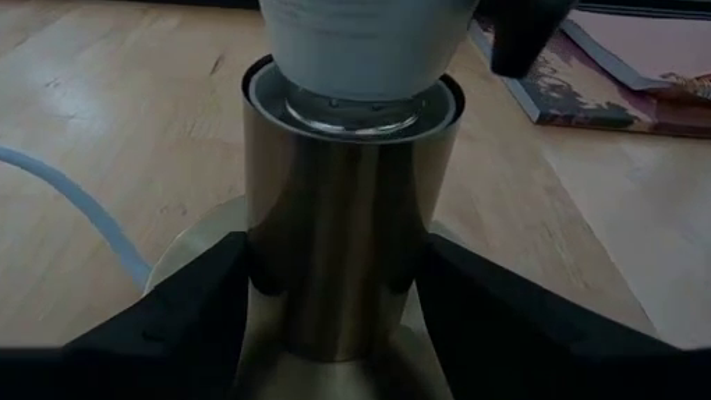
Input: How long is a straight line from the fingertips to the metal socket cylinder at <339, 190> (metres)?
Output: 0.035 metres
